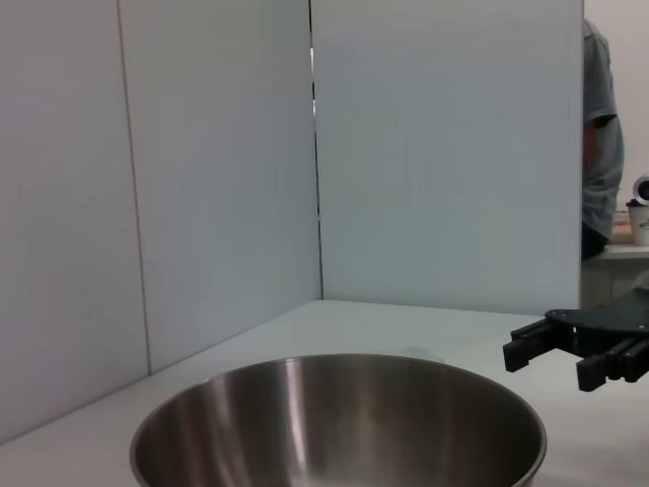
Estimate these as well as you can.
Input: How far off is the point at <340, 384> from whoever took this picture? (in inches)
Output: The camera is 17 inches from the point at <340, 384>.
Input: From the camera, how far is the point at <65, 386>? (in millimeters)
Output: That's 597 millimeters.
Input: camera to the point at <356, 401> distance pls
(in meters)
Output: The point at <356, 401> sits about 0.43 meters away.
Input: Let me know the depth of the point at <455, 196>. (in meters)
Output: It's about 0.92 meters away.
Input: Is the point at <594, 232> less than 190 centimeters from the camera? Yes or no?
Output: Yes
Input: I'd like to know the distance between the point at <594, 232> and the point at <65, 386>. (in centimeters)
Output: Estimated: 127 centimeters.
